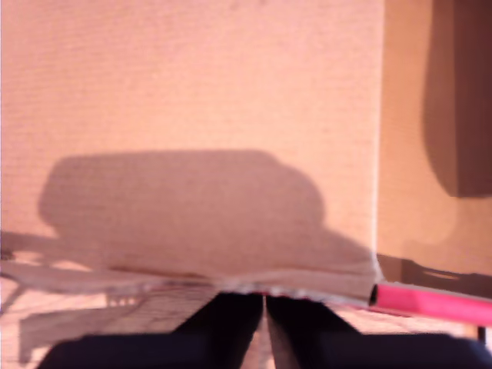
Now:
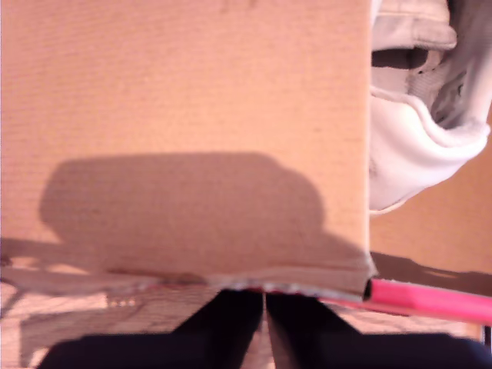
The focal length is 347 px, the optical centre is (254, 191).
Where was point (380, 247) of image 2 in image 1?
[381, 248]
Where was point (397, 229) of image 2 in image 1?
[399, 229]
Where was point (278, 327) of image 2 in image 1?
on the gripper
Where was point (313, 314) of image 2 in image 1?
on the gripper
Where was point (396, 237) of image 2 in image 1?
[397, 237]
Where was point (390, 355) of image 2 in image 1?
on the gripper
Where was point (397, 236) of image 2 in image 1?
[399, 236]
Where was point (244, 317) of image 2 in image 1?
on the gripper
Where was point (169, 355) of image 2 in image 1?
on the gripper
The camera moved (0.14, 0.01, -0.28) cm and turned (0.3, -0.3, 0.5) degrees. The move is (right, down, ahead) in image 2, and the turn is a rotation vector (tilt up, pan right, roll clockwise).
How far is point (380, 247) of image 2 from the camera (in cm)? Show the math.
In image 1: (381, 248)
Lens distortion: small
With the camera's turn undone = (381, 248) rotated by (-0.3, 0.3, -0.5) degrees = (384, 249)
Parallax in x = 384 - 380 = 4 px, too small to triangulate
Estimated depth ≈ 22.6 cm
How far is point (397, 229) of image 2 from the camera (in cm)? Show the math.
In image 1: (399, 229)
Lens distortion: small
With the camera's turn undone = (399, 229) rotated by (-0.3, 0.3, -0.5) degrees = (402, 230)
Parallax in x = 402 - 397 = 5 px, too small to triangulate
Estimated depth ≈ 23.4 cm
